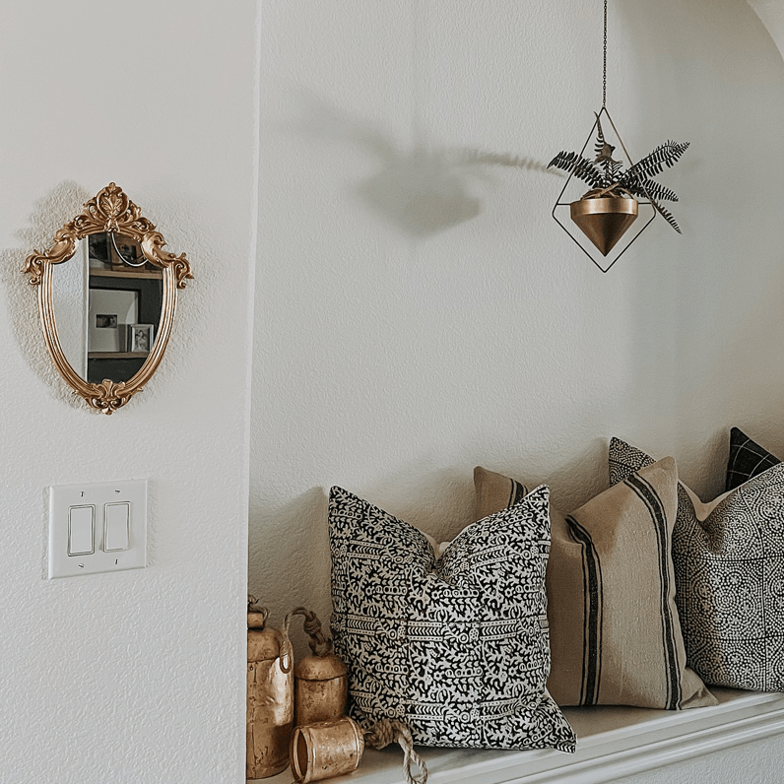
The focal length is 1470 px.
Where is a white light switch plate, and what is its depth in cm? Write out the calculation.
Position in the image: (102, 531)
Endpoints: (47, 559), (148, 498)
Apparent size = √((148 - 47)² + (559 - 498)²) = 118 px
Actual size ≈ 14.2 cm
Depth = focal length × actual size / apparent size = 1470 × 14.2 / 118 = 176.9 cm
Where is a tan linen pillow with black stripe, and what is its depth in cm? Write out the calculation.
Position in the image: (612, 593)
Endpoints: (587, 502), (642, 704)
Apparent size = √((642 - 587)² + (704 - 502)²) = 209 px
Actual size ≈ 31.9 cm
Depth = focal length × actual size / apparent size = 1470 × 31.9 / 209 = 224.4 cm
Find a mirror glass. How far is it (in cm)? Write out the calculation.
Position in the image: (108, 297)
Endpoints: (106, 413), (110, 185)
Apparent size = √((110 - 106)² + (413 - 185)²) = 228 px
Actual size ≈ 27.5 cm
Depth = focal length × actual size / apparent size = 1470 × 27.5 / 228 = 177.3 cm
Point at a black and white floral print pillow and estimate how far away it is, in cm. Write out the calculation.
Position in the image: (446, 625)
Endpoints: (335, 487), (561, 751)
Apparent size = √((561 - 335)² + (751 - 487)²) = 348 px
Actual size ≈ 48.5 cm
Depth = focal length × actual size / apparent size = 1470 × 48.5 / 348 = 204.9 cm
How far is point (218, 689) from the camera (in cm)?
185.9
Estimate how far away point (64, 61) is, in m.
1.739
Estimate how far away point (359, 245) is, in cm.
226.8
